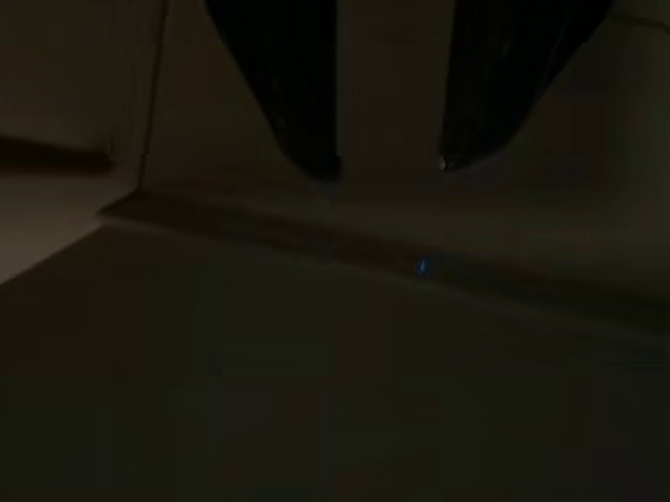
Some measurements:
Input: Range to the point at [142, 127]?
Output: About 27.9 inches.
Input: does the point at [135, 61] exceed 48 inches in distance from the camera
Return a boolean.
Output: False
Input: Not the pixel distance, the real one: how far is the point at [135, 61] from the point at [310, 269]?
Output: About 11.3 inches.
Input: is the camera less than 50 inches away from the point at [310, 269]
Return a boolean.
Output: True
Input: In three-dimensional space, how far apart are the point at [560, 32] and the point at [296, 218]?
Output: About 25.0 inches.
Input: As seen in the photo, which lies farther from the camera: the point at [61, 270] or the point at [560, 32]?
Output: The point at [61, 270].
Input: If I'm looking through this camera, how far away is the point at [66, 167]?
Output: About 28.3 inches.
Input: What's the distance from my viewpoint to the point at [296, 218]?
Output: About 28.0 inches.
